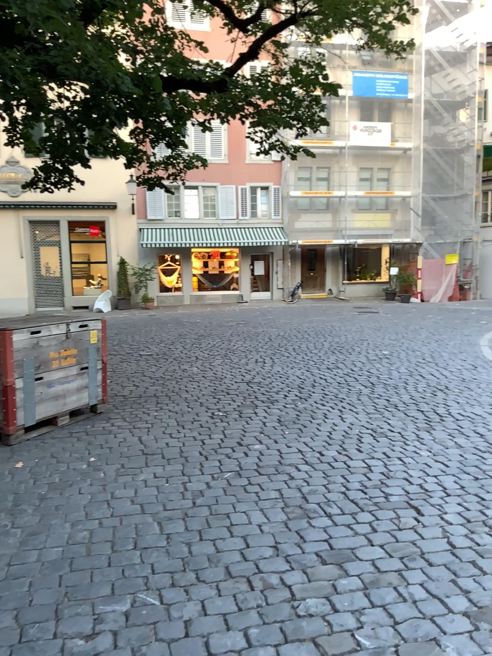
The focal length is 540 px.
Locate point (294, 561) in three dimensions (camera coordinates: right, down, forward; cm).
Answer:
(24, 116, 263)

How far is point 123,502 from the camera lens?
3.30m

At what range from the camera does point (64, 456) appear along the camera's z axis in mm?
4102

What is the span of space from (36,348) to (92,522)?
6.81ft

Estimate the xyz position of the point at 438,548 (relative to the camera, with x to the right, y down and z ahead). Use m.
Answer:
(0.98, 1.15, 2.75)

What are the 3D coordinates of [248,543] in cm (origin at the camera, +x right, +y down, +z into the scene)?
(2, 115, 281)

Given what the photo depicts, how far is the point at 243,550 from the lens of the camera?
273 centimetres

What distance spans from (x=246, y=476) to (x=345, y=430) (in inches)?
53.1

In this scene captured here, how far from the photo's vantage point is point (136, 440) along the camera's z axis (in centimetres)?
448

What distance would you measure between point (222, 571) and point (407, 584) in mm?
840

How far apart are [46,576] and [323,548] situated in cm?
134

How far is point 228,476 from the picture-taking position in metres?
3.72

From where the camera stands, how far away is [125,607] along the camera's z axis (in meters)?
2.29

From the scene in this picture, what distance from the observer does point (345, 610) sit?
2.26 m

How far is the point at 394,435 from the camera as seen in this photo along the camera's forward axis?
459 centimetres

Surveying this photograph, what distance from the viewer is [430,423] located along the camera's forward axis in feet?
16.1
